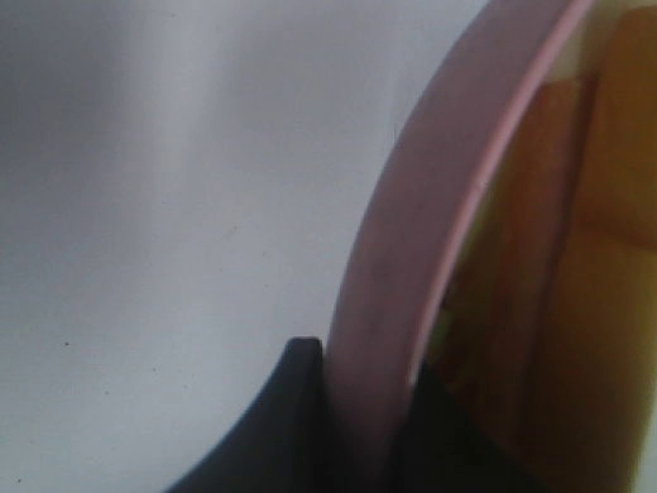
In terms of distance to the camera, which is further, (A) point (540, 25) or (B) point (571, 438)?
(B) point (571, 438)

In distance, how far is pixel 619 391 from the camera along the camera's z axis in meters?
0.10

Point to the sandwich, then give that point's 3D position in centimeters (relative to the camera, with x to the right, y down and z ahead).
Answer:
(609, 230), at (4.6, -0.3, 10.2)

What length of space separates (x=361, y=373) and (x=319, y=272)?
21.3 centimetres

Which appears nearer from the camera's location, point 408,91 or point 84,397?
point 84,397

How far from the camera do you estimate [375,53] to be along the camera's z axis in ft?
0.98

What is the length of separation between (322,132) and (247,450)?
8.65 inches

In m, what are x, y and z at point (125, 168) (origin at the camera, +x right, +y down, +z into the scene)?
(-0.071, -0.028, 0.224)

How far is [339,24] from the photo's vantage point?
280mm

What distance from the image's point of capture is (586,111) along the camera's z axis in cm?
10.5

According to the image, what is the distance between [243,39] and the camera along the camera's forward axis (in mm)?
247

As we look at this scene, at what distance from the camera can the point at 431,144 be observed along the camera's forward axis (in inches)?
3.48

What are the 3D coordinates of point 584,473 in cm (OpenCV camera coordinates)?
(4.2, 3.7, 10.6)

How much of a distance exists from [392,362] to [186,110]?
0.18 meters

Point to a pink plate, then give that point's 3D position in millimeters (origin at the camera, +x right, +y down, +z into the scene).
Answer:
[445,192], at (15, -7, 81)

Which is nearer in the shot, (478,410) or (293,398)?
(293,398)

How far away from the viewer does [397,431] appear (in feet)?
0.28

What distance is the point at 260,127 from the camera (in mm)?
260

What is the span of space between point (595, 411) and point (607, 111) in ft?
0.16
